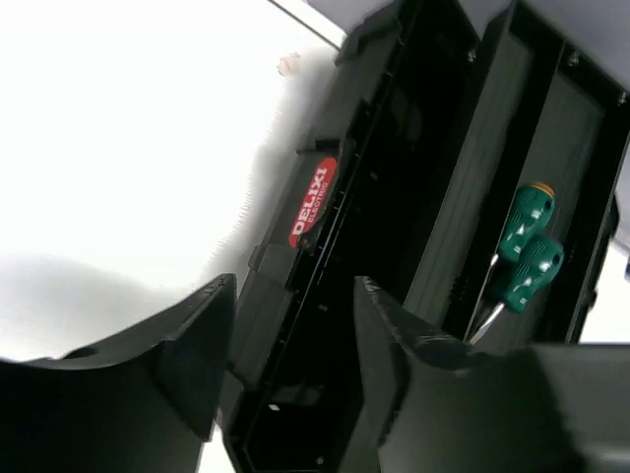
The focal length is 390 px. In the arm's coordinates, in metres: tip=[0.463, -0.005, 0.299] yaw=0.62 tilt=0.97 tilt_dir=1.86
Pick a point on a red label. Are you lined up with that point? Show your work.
Red label: at (325, 172)
Spot straight below the gripper: (189, 259)
Offset right in the picture: about 0.080 m
Offset up in the picture: about 0.071 m
Picture right, in the arm's axes = (cos(yaw), sin(yaw)) = (cos(0.62), sin(0.62)) = (0.814, 0.581)
Picture up, in the arm's axes = (-sin(yaw), cos(yaw)) = (-0.581, 0.814)
Move = offset right * picture right + offset up * picture up = 0.080 * (0.814, 0.581) + 0.071 * (-0.581, 0.814) = (0.024, 0.104) m
Goal = tip + move = (0.463, -0.005) + (0.024, 0.104) = (0.487, 0.099) m
Distance to move = sqrt(0.024^2 + 0.104^2) = 0.107 m
Lined up (within 0.02 m)? 0.107 >= 0.02, so no
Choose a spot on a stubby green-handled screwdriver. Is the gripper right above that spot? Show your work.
Stubby green-handled screwdriver: at (536, 268)
Spot straight below the gripper: (189, 259)
Offset right in the picture: about 0.202 m
Offset up in the picture: about -0.001 m
Picture right, in the arm's axes = (cos(yaw), sin(yaw)) = (cos(0.62), sin(0.62)) = (0.814, 0.581)
Picture up, in the arm's axes = (-sin(yaw), cos(yaw)) = (-0.581, 0.814)
Move = offset right * picture right + offset up * picture up = 0.202 * (0.814, 0.581) + (-0.001) * (-0.581, 0.814) = (0.165, 0.117) m
Goal = tip + move = (0.463, -0.005) + (0.165, 0.117) = (0.628, 0.112) m
Distance to move = sqrt(0.165^2 + 0.117^2) = 0.202 m
Lined up (within 0.02 m)? 0.202 >= 0.02, so no
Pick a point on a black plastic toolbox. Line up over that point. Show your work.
Black plastic toolbox: at (436, 120)
Spot straight below the gripper: (189, 259)
Offset right in the picture: about 0.164 m
Offset up in the picture: about 0.114 m
Picture right, in the arm's axes = (cos(yaw), sin(yaw)) = (cos(0.62), sin(0.62)) = (0.814, 0.581)
Picture up, in the arm's axes = (-sin(yaw), cos(yaw)) = (-0.581, 0.814)
Move = offset right * picture right + offset up * picture up = 0.164 * (0.814, 0.581) + 0.114 * (-0.581, 0.814) = (0.067, 0.188) m
Goal = tip + move = (0.463, -0.005) + (0.067, 0.188) = (0.530, 0.183) m
Distance to move = sqrt(0.067^2 + 0.188^2) = 0.200 m
Lined up before moving (within 0.02 m)? 0.200 >= 0.02, so no
